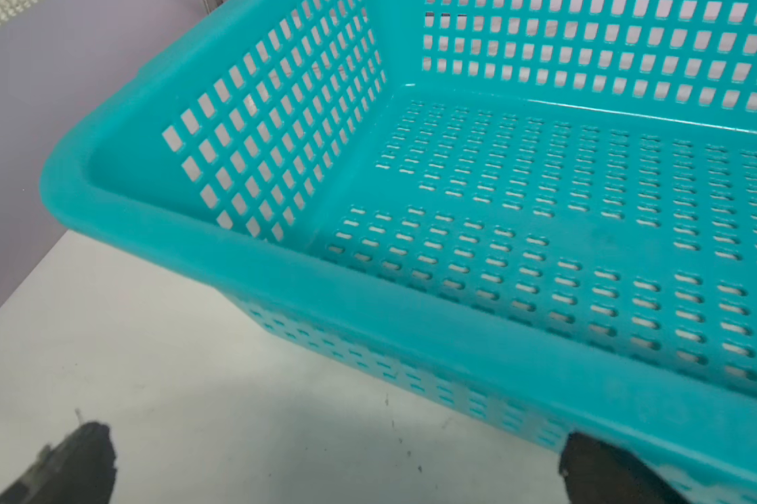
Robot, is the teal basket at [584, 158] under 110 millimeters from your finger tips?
No
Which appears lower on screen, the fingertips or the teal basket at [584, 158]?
The fingertips
